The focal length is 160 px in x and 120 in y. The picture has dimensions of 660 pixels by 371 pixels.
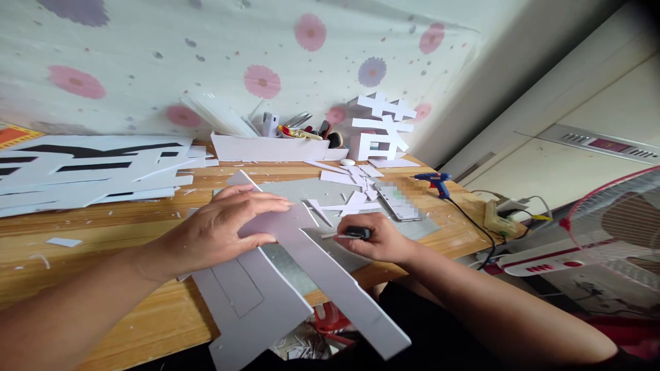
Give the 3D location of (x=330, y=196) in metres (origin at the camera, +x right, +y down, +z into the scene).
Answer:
(0.002, 0.041, 0.405)

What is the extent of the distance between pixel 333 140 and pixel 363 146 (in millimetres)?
115

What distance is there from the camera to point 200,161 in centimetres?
37.0

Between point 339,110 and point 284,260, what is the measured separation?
604 millimetres

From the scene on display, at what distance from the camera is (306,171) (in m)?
0.481

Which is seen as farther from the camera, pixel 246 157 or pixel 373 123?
pixel 373 123

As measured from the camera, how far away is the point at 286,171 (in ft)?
1.516

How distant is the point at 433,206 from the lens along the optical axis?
45.8 cm

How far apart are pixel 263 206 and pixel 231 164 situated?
0.376 m

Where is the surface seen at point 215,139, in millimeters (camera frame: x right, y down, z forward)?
(-275, -143, 390)

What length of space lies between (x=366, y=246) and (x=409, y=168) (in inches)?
22.92

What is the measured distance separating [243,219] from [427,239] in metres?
0.369

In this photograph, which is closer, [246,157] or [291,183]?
[291,183]

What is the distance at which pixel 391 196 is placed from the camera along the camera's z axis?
1.419 ft

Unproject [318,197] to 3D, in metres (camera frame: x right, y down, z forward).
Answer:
(-0.026, 0.046, 0.393)

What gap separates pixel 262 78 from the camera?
432 mm

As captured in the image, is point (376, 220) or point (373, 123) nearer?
point (376, 220)

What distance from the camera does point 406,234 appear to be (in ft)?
1.138

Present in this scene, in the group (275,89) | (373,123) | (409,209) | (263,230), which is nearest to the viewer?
(263,230)

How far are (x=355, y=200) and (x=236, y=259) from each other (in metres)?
0.283

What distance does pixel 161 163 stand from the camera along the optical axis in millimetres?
340

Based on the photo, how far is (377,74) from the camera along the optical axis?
499 millimetres

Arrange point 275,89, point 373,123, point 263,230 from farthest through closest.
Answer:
point 373,123 > point 275,89 > point 263,230
